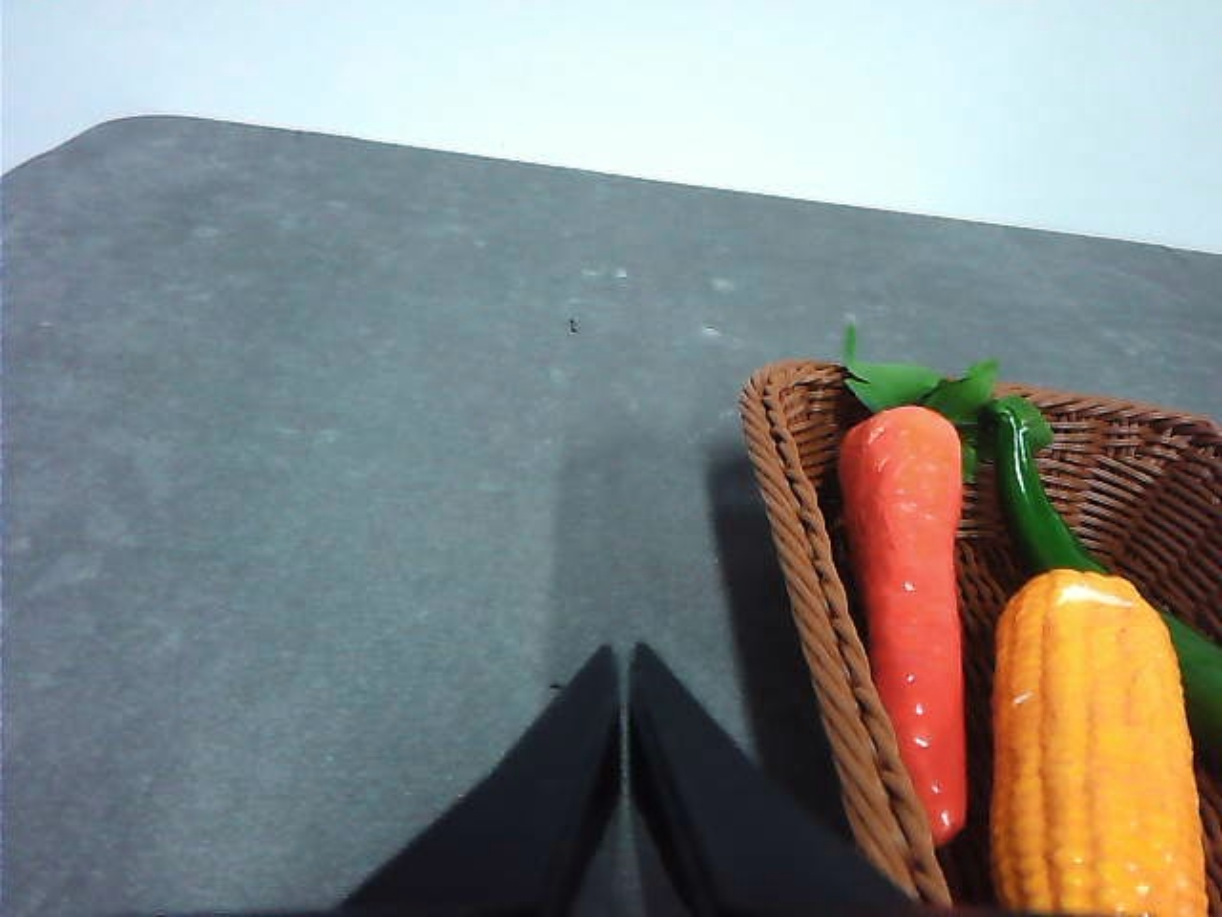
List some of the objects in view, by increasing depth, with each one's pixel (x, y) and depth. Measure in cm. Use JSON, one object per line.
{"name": "yellow corn cob", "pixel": [1095, 809], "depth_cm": 19.2}
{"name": "red carrot", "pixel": [900, 470], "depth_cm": 28.3}
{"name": "green chili pepper", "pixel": [1018, 428], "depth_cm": 32.0}
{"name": "brown wicker basket", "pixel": [1140, 486], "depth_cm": 35.0}

